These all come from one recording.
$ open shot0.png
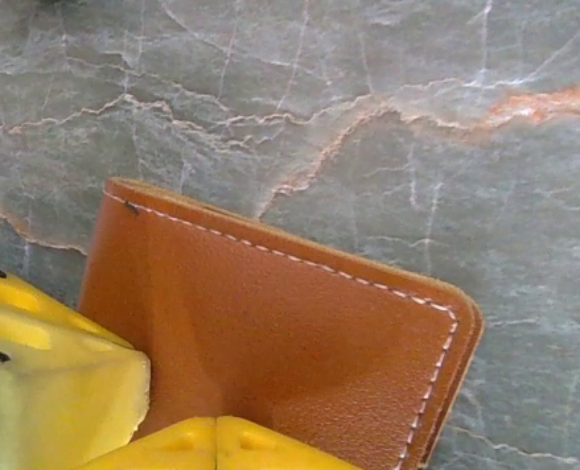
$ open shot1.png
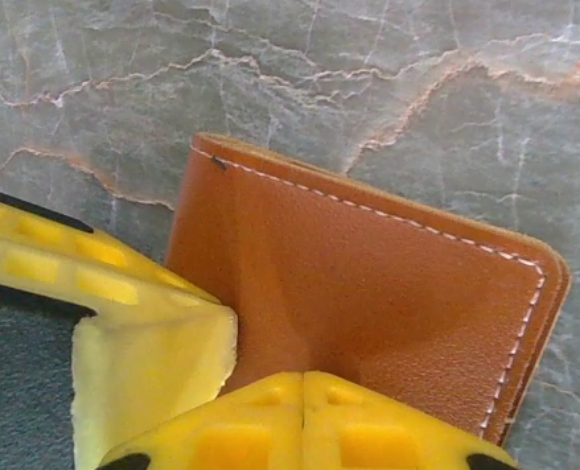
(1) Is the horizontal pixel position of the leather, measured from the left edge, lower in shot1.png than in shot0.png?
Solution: no
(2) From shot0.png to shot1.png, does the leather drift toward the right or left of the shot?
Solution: right
